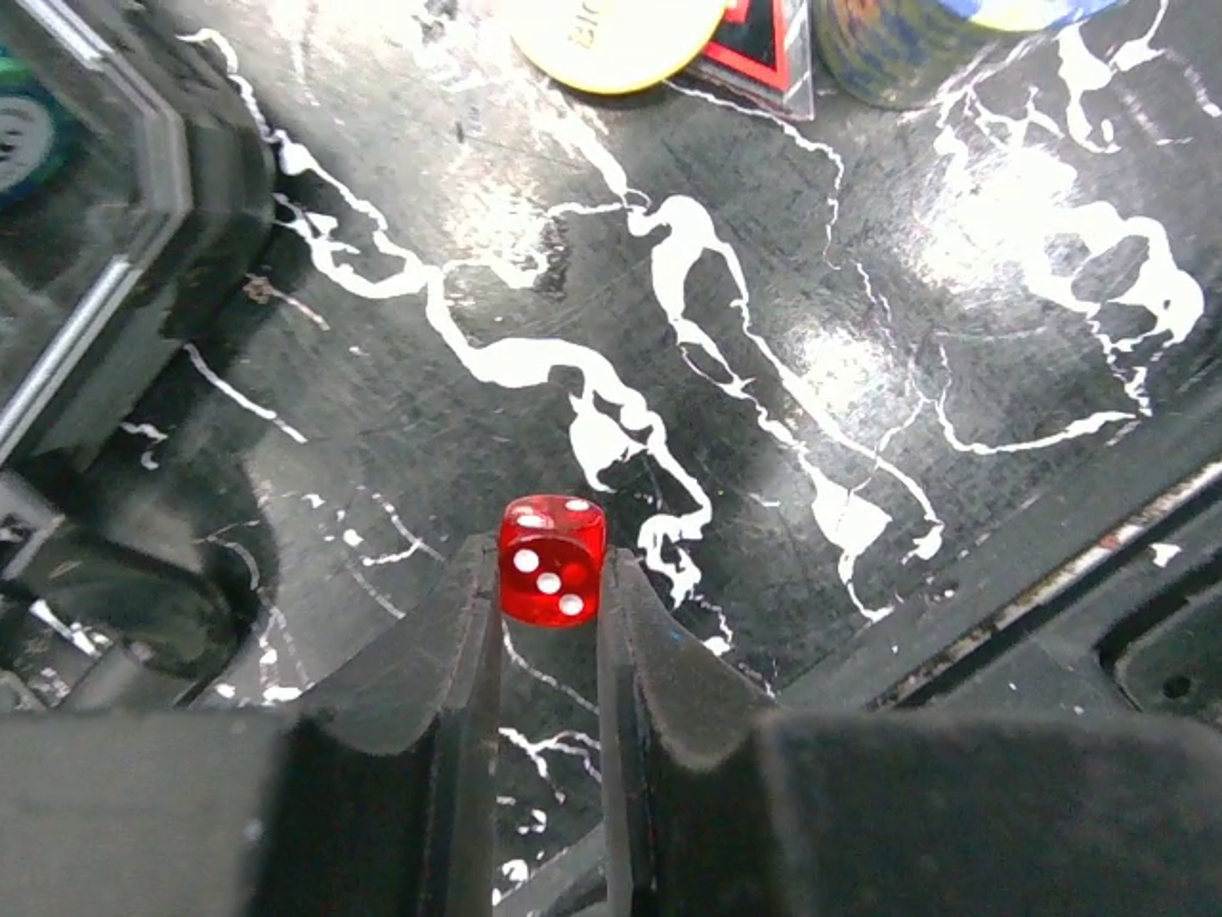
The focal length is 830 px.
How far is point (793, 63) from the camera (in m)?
0.168
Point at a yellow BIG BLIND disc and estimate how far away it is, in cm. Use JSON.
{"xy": [610, 46], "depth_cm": 16.5}
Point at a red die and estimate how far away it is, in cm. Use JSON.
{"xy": [552, 526], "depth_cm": 14.0}
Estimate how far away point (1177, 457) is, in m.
0.186
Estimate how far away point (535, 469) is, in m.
0.203
